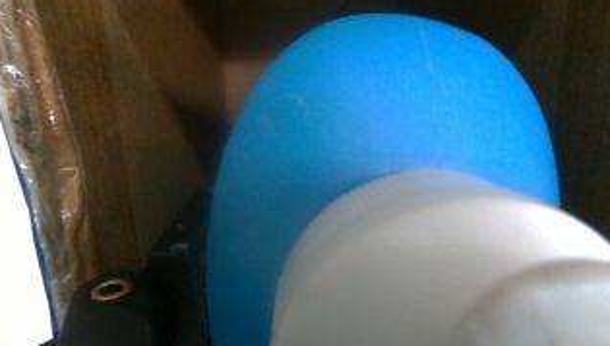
[request] Determine whether the surface at (64, 41) is located at a distance greater than 8 cm from the camera. (Y/N)
[reply] N.
[request] What's the depth of the surface at (390, 8) in this frame in centimetres? Leave out the unit.
[reply] 20.6
[request] How far does the camera sit from the surface at (124, 171) in centimetres? Leave out the unit.
[reply] 8.4
[request] Please tell me the depth of the surface at (6, 192) as seen from the camera. Give it in centimetres. Leave out the unit.
[reply] 24.0
[request] Judging from the image, how far is the surface at (572, 26) from the surface at (219, 82) in centimetres? Leave out the unit.
[reply] 15.0
[request] Please give distance of the surface at (64, 41) from the surface at (6, 192). Give it in centimetres. Leave out the unit.
[reply] 22.2
[request] The surface at (113, 49) or the surface at (219, 82), farther from camera?
[reply] surface at (219, 82)
